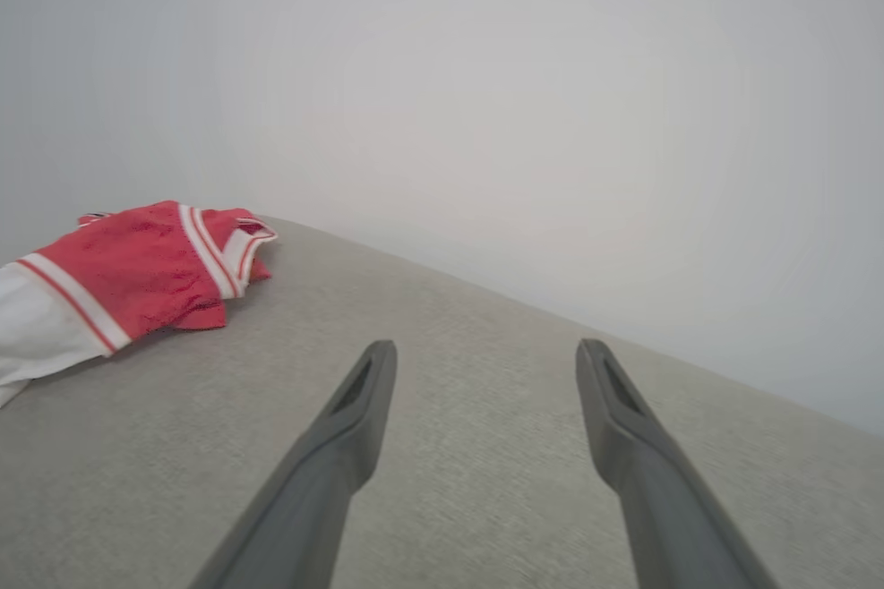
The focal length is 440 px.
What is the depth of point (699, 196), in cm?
44.5
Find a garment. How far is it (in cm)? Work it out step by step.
Position in the image: (141, 274)
Edges: (55, 242), (96, 355)
Size in the image = √((96 - 55)² + (355 - 242)²) = 120 px
Physical size ≈ 7.7 cm
Depth = focal length · physical size / size in the image = 440 · 7.7 / 120 = 28.2 cm
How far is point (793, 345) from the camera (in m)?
0.448
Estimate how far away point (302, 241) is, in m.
0.488
